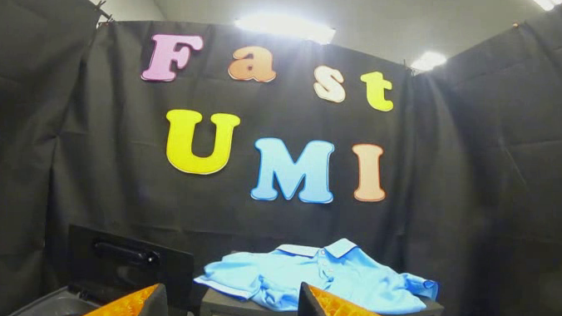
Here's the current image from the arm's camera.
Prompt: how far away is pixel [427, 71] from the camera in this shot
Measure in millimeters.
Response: Its depth is about 1308mm.

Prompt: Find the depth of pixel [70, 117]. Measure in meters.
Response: Around 0.87m.

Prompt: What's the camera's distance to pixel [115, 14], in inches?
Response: 49in.

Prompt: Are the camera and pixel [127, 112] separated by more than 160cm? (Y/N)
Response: N

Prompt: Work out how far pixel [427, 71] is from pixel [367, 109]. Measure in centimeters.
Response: Around 52cm, point to point.

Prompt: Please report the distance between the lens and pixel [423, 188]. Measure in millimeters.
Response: Close to 1159mm.

